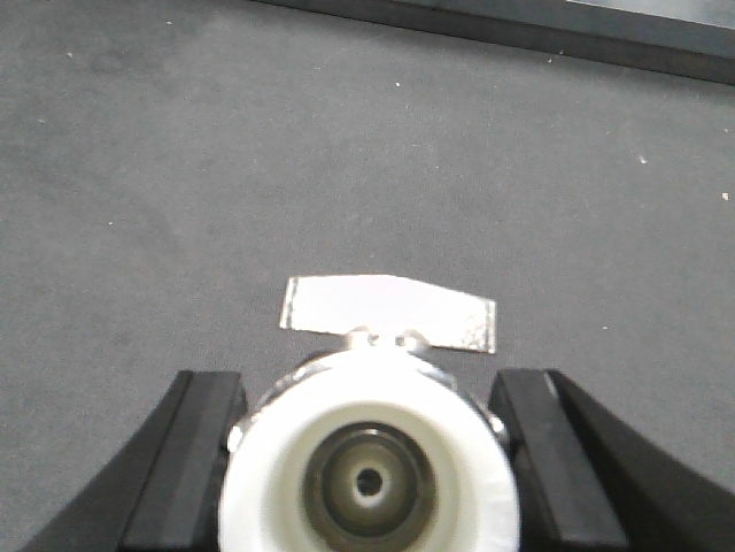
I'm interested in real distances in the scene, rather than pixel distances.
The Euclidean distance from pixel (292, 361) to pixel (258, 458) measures 16.4 inches.
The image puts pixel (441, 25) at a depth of 31.2 inches.
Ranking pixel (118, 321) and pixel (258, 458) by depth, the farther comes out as pixel (118, 321).
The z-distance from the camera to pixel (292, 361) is 19.7 inches.
